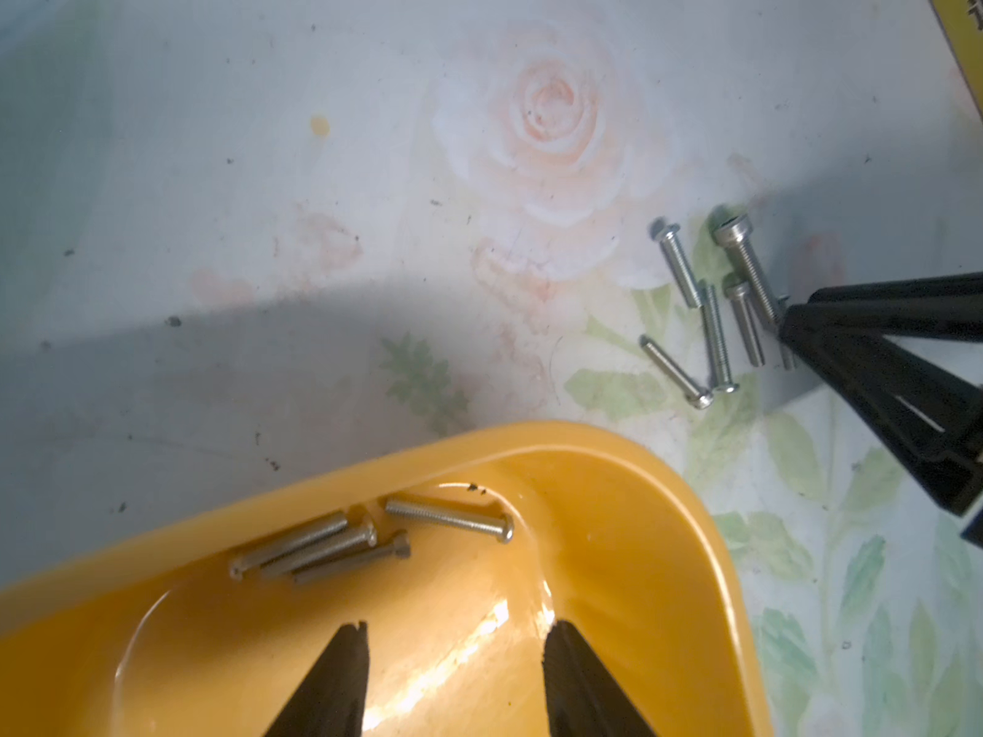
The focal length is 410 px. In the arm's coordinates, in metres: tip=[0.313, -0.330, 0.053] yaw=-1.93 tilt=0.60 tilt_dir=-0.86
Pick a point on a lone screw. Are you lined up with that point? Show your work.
Lone screw: pixel (450, 521)
Where the gripper would land if lowered vertically: (417, 569)
Error right in the picture ~ 0.011 m
Error up in the picture ~ 0.014 m
Picture right, in the arm's axes = (cos(yaw), sin(yaw)) = (cos(-1.93), sin(-1.93)) = (-0.352, -0.936)
Picture up, in the arm's axes = (-sin(yaw), cos(yaw)) = (0.936, -0.352)
Move = error right * picture right + error up * picture up = 0.011 * (-0.352, -0.936) + 0.014 * (0.936, -0.352) = (0.009, -0.015) m
Goal = tip + move = (0.313, -0.330) + (0.009, -0.015) = (0.322, -0.345) m
Length of the move = sqrt(0.009**2 + (-0.015)**2) = 0.017 m
Lined up (within 0.02 m)? 0.017 < 0.02, so yes
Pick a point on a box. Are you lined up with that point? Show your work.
Box: pixel (644, 485)
Where the gripper would land if lowered vertically: (417, 569)
Error right in the picture ~ 0.040 m
Error up in the picture ~ 0.030 m
Picture right, in the arm's axes = (cos(yaw), sin(yaw)) = (cos(-1.93), sin(-1.93)) = (-0.352, -0.936)
Picture up, in the arm's axes = (-sin(yaw), cos(yaw)) = (0.936, -0.352)
Move = error right * picture right + error up * picture up = 0.040 * (-0.352, -0.936) + 0.030 * (0.936, -0.352) = (0.014, -0.048) m
Goal = tip + move = (0.313, -0.330) + (0.014, -0.048) = (0.327, -0.378) m
Length of the move = sqrt(0.014**2 + (-0.048)**2) = 0.050 m
Lined up (within 0.02 m)? 0.050 >= 0.02, so no
